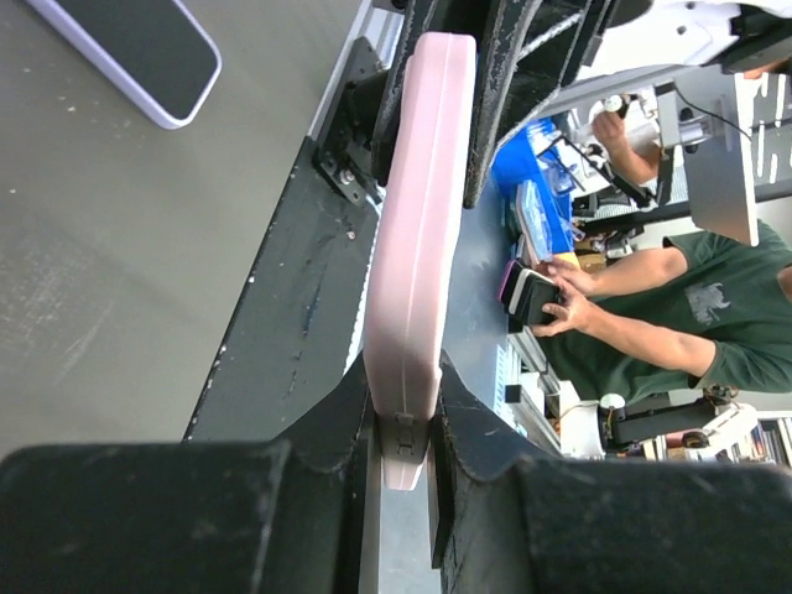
Q: Compute the depth of the green shirt in camera coordinates.
[a] 1762 mm [b] 1032 mm
A: [b] 1032 mm
Q: camera to the pink case at (422, 213) distance pls
[a] 17 mm [b] 35 mm [c] 70 mm [d] 142 mm
A: [c] 70 mm
Q: I'd like to know the width of the pink case at (422, 213). [mm]
A: 11 mm
Q: What's the end-to-end length of the pink case at (422, 213)?
[a] 98 mm [b] 154 mm
A: [a] 98 mm
